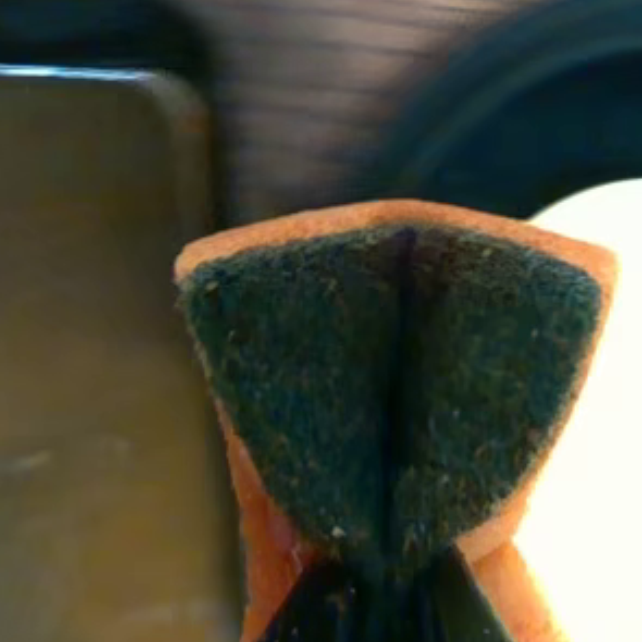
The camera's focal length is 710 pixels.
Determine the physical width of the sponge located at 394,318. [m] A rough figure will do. Just about 0.04 m.
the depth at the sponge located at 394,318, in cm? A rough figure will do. It's roughly 8 cm from the lens.
